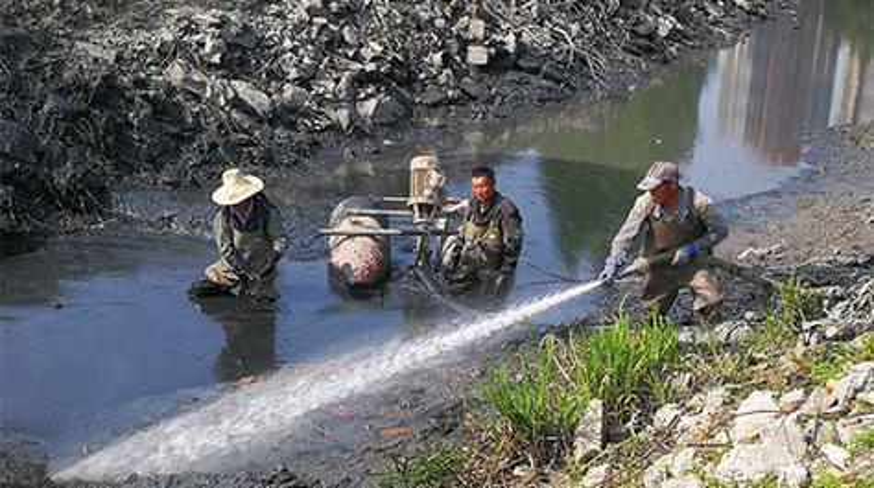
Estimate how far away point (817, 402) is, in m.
4.531
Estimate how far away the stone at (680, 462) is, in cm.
466.4
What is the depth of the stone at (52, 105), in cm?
1139.8
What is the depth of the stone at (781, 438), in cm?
432.4
